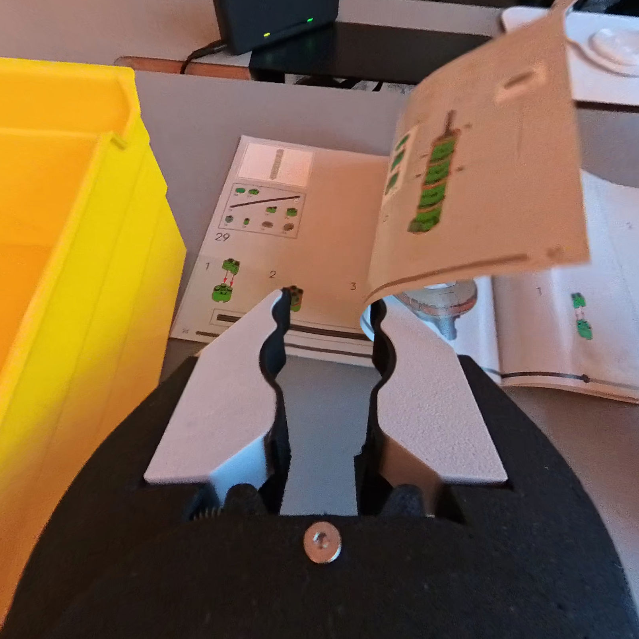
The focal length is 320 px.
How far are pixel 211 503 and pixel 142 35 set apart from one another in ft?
1.391

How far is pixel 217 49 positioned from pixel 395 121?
0.177 metres

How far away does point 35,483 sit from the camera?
0.089 meters

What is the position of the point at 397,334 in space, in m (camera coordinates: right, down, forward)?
(0.025, 0.005, 0.102)

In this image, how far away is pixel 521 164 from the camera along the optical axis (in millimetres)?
100

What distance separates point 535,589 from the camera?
0.044 m

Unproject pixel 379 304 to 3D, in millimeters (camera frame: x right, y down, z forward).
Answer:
(23, -6, 120)

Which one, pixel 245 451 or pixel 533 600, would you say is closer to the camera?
pixel 533 600

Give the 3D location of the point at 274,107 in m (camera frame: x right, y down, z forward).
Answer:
(-0.038, -0.183, 0.278)

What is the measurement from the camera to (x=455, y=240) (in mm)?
102

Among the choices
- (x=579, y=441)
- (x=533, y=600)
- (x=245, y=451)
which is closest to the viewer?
(x=533, y=600)

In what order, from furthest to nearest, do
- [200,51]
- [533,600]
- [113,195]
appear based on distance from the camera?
[200,51]
[113,195]
[533,600]

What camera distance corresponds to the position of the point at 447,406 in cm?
7.6

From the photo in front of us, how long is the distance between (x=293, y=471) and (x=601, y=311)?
213 millimetres

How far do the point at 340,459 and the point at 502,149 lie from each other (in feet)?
0.499

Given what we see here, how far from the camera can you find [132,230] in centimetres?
13.6

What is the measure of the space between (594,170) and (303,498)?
1.097 feet

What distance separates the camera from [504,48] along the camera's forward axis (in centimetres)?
13.8

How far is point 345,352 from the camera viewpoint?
18.9 cm

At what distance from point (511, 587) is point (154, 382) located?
170mm

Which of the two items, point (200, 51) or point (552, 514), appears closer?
point (552, 514)

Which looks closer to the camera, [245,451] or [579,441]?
[245,451]

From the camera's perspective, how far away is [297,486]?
0.160 metres
